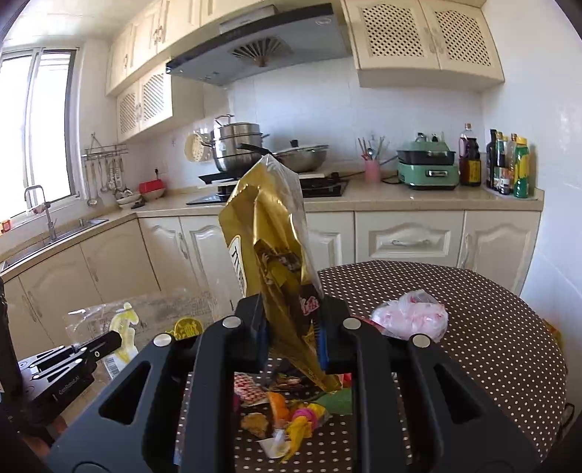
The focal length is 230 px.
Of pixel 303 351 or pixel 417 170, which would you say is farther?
pixel 417 170

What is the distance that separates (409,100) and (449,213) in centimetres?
76.0

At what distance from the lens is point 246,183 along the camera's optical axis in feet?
0.362

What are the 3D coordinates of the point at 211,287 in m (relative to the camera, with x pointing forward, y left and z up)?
(1.144, 0.422, -0.273)

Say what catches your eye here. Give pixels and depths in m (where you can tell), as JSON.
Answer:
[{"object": "pink-white plastic bag", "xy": [413, 316], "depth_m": 0.265}, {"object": "green appliance", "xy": [428, 168], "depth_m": 0.720}, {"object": "crumpled gold snack bag", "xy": [268, 231], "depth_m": 0.101}, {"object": "sink", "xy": [64, 233]}]

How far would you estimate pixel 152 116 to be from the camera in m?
1.204

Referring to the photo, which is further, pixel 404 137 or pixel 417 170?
pixel 404 137

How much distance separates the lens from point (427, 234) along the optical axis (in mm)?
699

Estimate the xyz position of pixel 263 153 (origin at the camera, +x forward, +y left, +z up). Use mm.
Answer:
(879, 111, 335)

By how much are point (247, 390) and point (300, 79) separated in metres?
1.446

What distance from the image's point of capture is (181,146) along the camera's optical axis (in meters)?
1.577

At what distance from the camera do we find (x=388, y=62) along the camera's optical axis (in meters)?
0.711

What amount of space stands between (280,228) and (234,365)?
0.060m

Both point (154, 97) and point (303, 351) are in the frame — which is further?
point (154, 97)

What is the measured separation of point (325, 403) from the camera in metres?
0.182

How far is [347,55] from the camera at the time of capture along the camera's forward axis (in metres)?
0.969

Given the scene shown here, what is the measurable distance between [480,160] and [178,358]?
1177 millimetres

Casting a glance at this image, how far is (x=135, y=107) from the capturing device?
1229 millimetres
